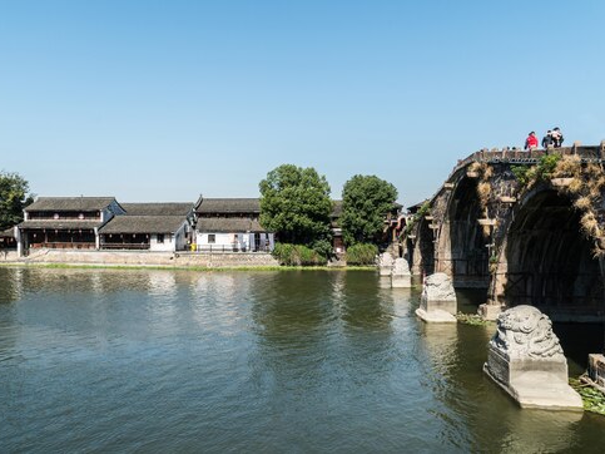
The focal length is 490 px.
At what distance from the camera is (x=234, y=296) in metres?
43.2

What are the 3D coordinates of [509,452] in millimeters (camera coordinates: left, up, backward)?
(-6088, -6642, -14884)

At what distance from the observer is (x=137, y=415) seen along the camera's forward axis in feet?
54.9

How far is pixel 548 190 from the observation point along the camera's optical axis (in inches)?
996

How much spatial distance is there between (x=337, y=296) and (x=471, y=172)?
15.8 metres

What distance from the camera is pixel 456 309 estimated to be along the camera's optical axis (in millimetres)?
34539

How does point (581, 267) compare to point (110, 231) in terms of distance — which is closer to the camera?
point (581, 267)

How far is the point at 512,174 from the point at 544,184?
3.83m

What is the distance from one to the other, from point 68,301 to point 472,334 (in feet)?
101

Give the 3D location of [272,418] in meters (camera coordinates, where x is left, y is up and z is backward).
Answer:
(1.04, -6.56, -16.91)

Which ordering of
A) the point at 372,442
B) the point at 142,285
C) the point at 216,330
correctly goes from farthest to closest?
the point at 142,285, the point at 216,330, the point at 372,442

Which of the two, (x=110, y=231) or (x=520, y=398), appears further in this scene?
(x=110, y=231)

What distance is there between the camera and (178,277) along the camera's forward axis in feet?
187

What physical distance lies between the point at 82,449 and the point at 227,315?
2010cm

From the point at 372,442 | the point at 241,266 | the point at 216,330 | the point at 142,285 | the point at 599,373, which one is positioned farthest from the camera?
the point at 241,266

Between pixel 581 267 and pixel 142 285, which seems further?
pixel 142 285

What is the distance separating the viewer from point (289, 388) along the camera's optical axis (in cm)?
1981

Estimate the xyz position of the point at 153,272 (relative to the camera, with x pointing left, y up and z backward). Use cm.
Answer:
(1915, -589, -6246)

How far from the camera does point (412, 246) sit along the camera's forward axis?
192ft

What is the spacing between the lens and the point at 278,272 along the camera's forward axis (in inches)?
2475

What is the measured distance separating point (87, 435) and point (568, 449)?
1458 cm

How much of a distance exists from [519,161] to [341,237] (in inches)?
1920

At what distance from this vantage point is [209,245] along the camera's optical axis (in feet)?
239
